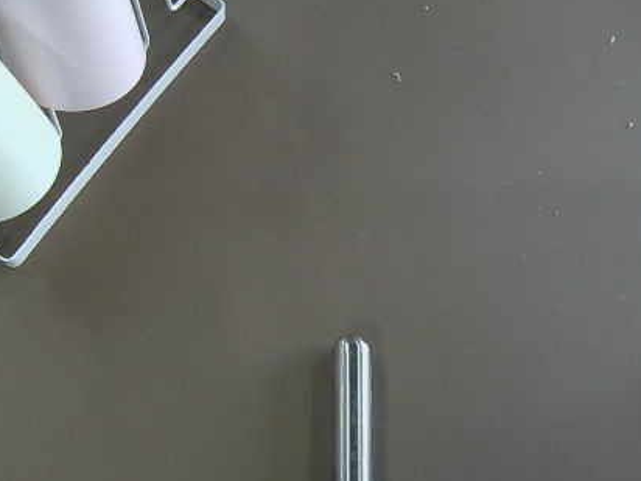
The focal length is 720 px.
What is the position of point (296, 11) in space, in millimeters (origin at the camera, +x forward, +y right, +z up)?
(533, -17, 164)

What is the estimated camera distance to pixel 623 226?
0.511 m

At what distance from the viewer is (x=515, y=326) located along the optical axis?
0.478m

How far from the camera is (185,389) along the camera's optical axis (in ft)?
1.444

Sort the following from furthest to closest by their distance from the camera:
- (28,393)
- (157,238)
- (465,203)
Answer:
(465,203), (157,238), (28,393)

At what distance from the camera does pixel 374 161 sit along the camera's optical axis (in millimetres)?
504

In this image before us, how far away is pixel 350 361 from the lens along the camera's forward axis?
44.2 centimetres

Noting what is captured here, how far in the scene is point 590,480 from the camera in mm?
451

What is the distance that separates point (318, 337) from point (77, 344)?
0.148 m

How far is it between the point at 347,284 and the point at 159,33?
0.218m

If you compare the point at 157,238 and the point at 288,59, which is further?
the point at 288,59

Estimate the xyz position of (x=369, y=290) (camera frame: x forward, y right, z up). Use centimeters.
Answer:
(47.4, 3.2, -3.3)

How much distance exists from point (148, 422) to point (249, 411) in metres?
0.060

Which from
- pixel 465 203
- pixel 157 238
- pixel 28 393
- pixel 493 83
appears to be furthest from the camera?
pixel 493 83

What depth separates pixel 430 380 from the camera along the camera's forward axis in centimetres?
46.0

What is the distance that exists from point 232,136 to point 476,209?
17.5cm

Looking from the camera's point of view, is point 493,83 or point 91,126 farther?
point 493,83

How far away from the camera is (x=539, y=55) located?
547mm

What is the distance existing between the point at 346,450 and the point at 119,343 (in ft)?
0.503

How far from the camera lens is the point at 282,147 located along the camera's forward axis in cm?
49.9

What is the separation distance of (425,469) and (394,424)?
0.034m

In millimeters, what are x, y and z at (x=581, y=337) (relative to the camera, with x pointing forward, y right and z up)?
(481, 176, -65)

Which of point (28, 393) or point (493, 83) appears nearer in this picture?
point (28, 393)
